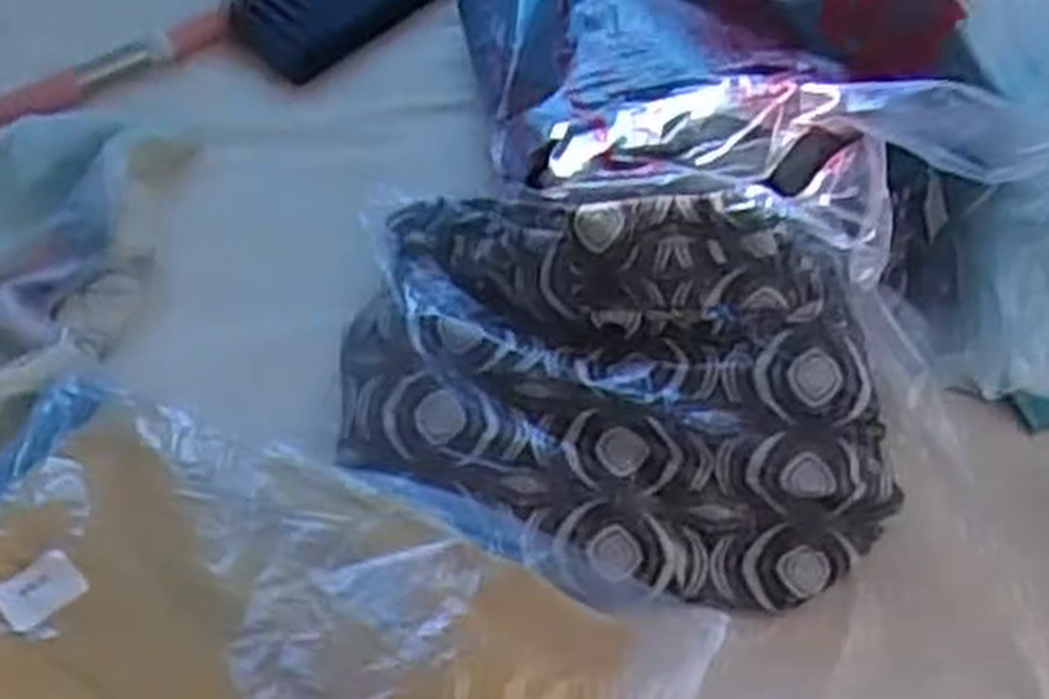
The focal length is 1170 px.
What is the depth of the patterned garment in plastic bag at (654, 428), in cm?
60.8
